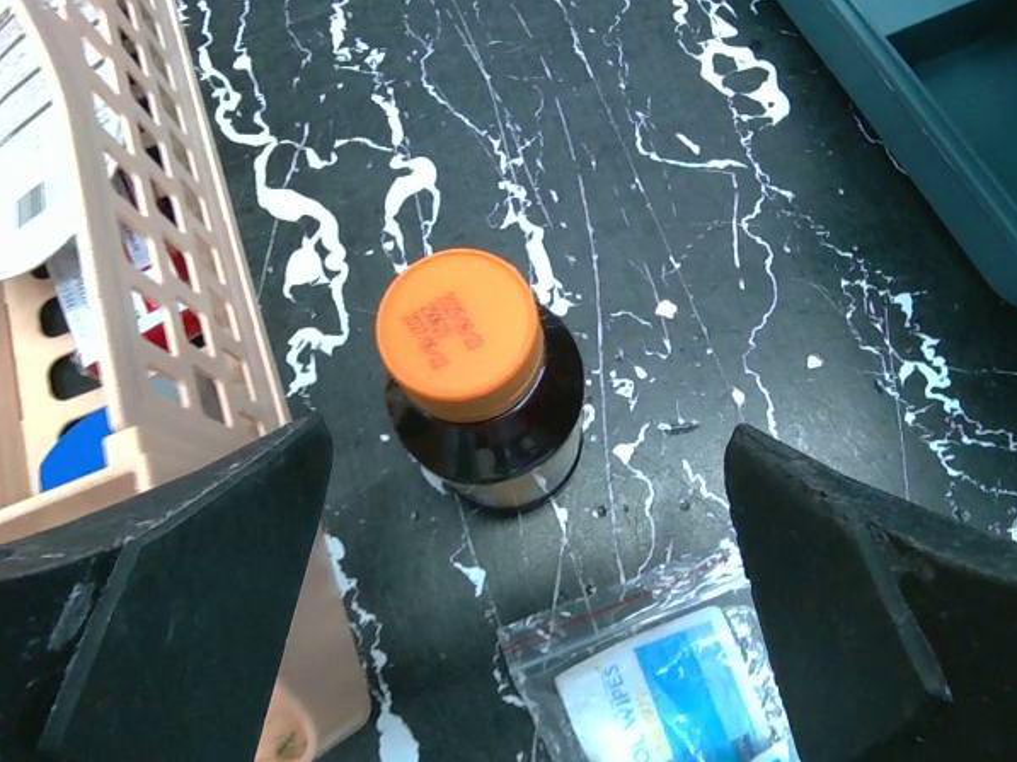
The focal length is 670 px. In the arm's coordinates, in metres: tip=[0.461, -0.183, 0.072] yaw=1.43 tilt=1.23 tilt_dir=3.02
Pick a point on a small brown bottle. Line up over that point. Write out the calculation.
Small brown bottle: pixel (484, 394)
Going straight down, the gripper lands at: (522, 442)
Offset right in the picture ≈ -0.004 m
Offset up in the picture ≈ -0.001 m
Picture right, in the arm's axes = (cos(yaw), sin(yaw)) = (cos(1.43), sin(1.43)) = (0.140, 0.990)
Picture up, in the arm's axes = (-sin(yaw), cos(yaw)) = (-0.990, 0.140)
Move = offset right × picture right + offset up × picture up = -0.004 × (0.140, 0.990) + (-0.001) × (-0.990, 0.140) = (0.000, -0.004) m
Target = tip + move = (0.461, -0.183) + (0.000, -0.004) = (0.461, -0.187) m
Distance to move = √(0.000² + (-0.004)²) = 0.004 m
Already lined up (within 0.02 m)? 0.004 < 0.02, so yes
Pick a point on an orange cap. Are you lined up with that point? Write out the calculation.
Orange cap: pixel (459, 319)
Going straight down, the gripper lands at: (522, 442)
Offset right in the picture ≈ -0.009 m
Offset up in the picture ≈ 0.012 m
Picture right, in the arm's axes = (cos(yaw), sin(yaw)) = (cos(1.43), sin(1.43)) = (0.140, 0.990)
Picture up, in the arm's axes = (-sin(yaw), cos(yaw)) = (-0.990, 0.140)
Move = offset right × picture right + offset up × picture up = -0.009 × (0.140, 0.990) + 0.012 × (-0.990, 0.140) = (-0.013, -0.007) m
Target = tip + move = (0.461, -0.183) + (-0.013, -0.007) = (0.448, -0.190) m
Distance to move = √((-0.013)² + (-0.007)²) = 0.015 m
Lined up (within 0.02 m)? 0.015 < 0.02, so yes
